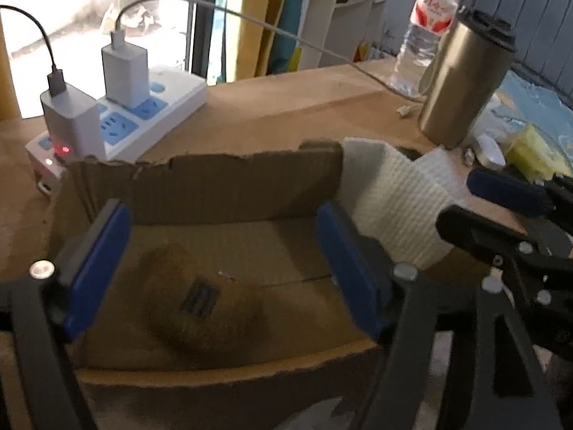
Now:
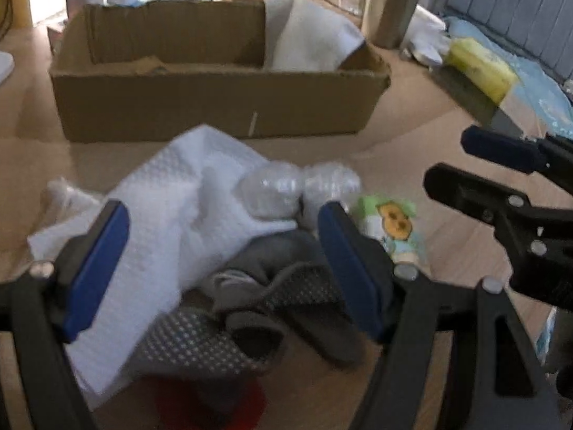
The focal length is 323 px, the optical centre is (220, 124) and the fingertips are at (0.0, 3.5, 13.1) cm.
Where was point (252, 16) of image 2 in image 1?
[324, 164]
